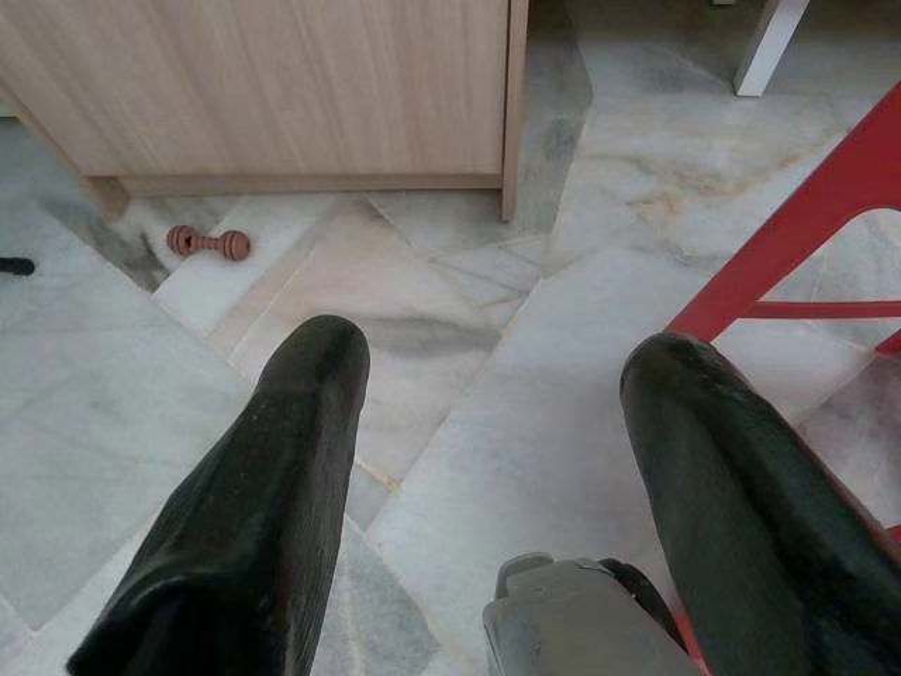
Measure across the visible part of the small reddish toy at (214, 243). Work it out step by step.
True span ≈ 11.9 cm
Endpoints: (166, 239), (249, 247)
Apparent span = sqrt((249 - 166)^2 + (247 - 239)^2) = 83 px
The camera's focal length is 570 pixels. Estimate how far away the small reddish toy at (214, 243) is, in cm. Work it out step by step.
Depth = focal length * true span / apparent span = 570 * 11.9 / 83 = 81.7 cm
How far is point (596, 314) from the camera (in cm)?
73.2
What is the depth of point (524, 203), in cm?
82.8
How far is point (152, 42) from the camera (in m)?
0.587
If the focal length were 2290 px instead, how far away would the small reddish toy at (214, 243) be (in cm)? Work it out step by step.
Depth = focal length * true span / apparent span = 2290 * 11.9 / 83 = 328.3 cm
